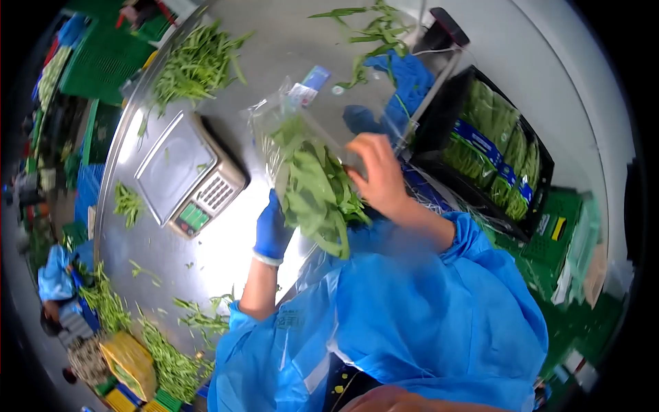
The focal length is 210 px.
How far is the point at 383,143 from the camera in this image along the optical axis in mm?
303

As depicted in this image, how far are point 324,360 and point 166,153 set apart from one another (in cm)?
74.3

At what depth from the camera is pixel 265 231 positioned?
382 millimetres

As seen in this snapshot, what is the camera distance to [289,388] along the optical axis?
0.147 metres

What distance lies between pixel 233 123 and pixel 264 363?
683 millimetres

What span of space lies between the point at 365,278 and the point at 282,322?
12.9 centimetres

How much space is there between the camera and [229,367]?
207 mm

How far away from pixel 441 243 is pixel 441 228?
29 millimetres

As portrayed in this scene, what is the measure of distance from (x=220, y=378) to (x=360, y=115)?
0.692 meters

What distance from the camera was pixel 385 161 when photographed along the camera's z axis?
30.2 cm

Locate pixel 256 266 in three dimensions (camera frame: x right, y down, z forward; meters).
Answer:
(-0.116, 0.104, 0.381)

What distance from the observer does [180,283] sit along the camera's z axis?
30.71 inches

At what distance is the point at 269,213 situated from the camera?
38.7 cm

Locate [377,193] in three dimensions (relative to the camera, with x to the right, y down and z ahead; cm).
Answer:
(9.5, -2.9, 32.5)

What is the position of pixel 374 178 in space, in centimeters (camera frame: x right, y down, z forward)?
(8.6, -5.1, 31.0)

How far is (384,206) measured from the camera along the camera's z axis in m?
0.340

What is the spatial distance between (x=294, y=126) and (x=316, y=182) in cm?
22.7

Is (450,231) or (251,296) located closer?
(450,231)

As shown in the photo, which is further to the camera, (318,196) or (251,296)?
(251,296)

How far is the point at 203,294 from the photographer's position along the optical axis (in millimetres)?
782
